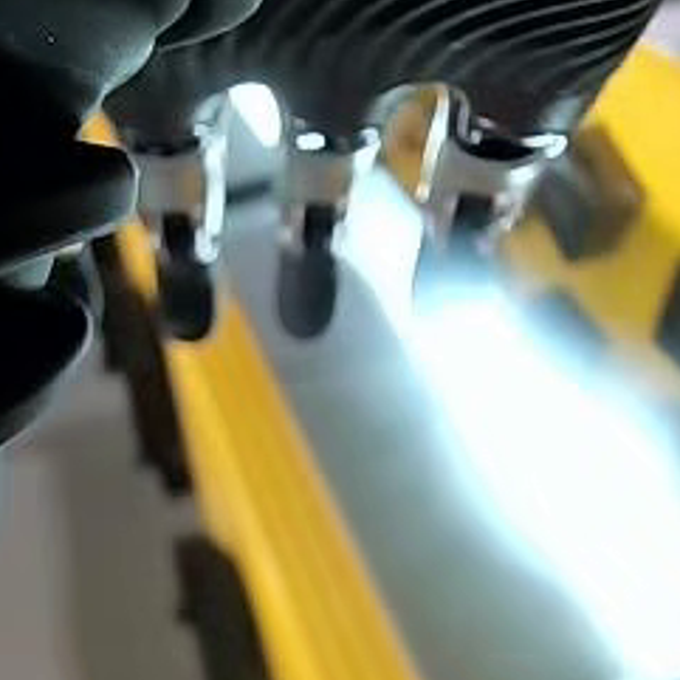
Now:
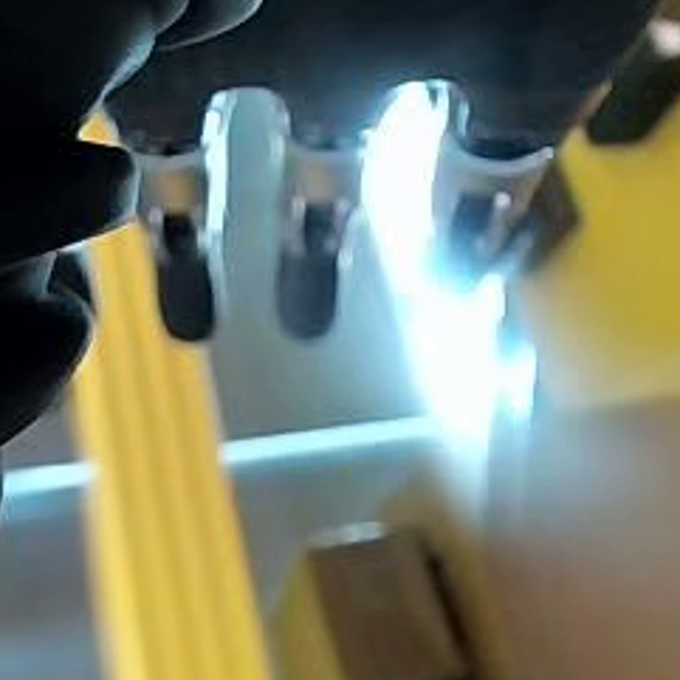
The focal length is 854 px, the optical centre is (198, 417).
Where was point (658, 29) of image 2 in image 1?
out of view
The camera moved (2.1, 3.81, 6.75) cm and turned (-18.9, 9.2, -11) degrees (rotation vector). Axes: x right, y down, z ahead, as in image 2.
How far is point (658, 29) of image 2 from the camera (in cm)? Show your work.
Same point in image 1: out of view, so can't triangulate
Estimated depth ≈ 65.2 cm
